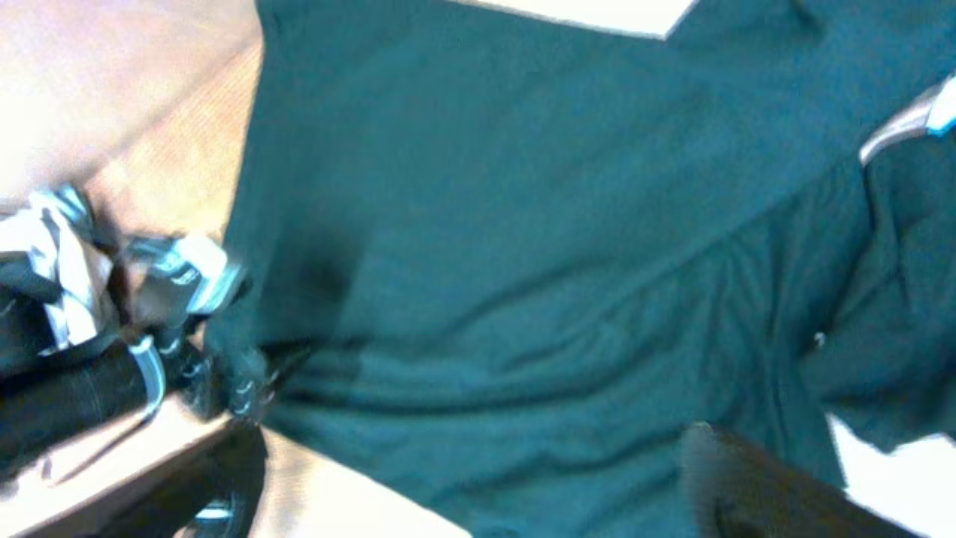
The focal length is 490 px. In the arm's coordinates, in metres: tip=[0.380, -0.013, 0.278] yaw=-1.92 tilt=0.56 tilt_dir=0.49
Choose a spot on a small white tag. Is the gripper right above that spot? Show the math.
Small white tag: at (638, 21)
Spot straight below the gripper: (640, 291)
Gap right in the image ≈ -0.007 m
Gap up in the image ≈ 0.193 m
Image right, in the arm's axes = (cos(yaw), sin(yaw)) = (cos(-1.92), sin(-1.92)) = (-0.342, -0.940)
Image up, in the arm's axes = (-sin(yaw), cos(yaw)) = (0.940, -0.342)
Move = gap right × image right + gap up × image up = -0.007 × (-0.342, -0.940) + 0.193 × (0.940, -0.342) = (0.184, -0.059) m
New position = tip + move = (0.380, -0.013) + (0.184, -0.059) = (0.564, -0.072) m
Distance to move = √(0.184² + (-0.059)²) = 0.193 m
Lined up (within 0.02 m)? 0.193 ≥ 0.02, so no
